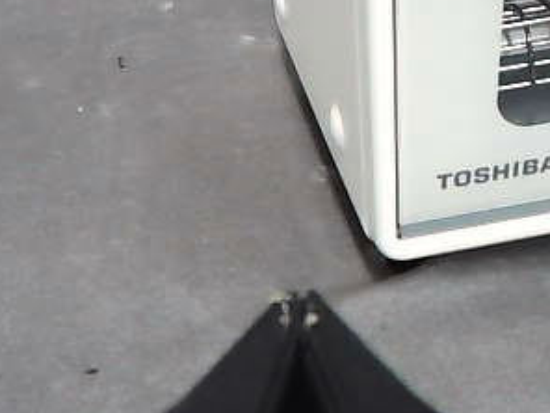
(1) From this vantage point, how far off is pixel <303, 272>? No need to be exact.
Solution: Approximately 32 cm.
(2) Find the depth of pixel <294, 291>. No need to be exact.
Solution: It's 31 cm away.
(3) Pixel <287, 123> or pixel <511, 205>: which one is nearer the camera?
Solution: That's pixel <511, 205>.
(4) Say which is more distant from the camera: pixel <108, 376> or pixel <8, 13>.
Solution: Pixel <8, 13> lies farther out.
